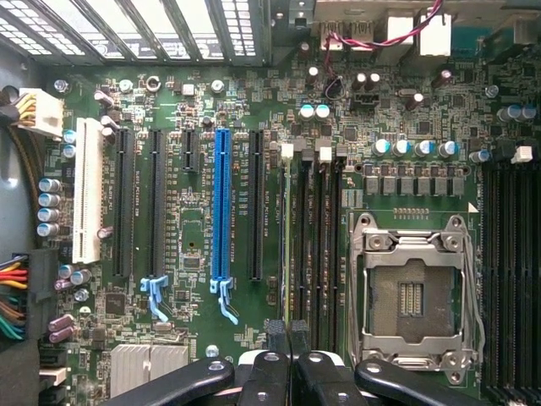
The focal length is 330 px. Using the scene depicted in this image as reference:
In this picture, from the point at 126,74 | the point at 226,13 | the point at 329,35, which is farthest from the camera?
the point at 126,74

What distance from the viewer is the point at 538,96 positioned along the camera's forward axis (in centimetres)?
20.7

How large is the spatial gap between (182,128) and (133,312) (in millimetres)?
119

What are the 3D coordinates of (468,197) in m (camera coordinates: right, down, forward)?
(0.124, -0.006, 0.205)

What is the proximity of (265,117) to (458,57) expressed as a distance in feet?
0.418

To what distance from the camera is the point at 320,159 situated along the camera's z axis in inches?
7.43

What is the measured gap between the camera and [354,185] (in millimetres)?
207

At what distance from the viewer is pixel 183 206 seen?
20.9 centimetres

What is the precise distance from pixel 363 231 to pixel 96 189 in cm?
16.6

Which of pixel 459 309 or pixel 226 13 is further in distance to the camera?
pixel 459 309

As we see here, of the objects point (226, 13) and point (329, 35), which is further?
point (329, 35)

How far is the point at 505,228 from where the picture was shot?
8.00 inches

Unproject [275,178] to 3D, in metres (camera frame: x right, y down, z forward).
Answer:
(0.003, -0.018, 0.208)

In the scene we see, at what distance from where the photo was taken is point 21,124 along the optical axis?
0.183 metres

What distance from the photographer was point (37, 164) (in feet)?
0.677

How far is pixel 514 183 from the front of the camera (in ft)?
0.666

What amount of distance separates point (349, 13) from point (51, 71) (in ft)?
0.616

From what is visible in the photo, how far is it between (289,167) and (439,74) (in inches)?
4.41

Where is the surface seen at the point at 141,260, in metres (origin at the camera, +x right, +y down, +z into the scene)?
(-0.080, 0.034, 0.208)

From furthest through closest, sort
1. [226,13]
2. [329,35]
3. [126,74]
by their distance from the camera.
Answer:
[126,74] > [329,35] > [226,13]

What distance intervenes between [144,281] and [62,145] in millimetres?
102

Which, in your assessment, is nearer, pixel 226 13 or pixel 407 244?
pixel 226 13

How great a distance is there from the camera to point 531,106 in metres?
0.203
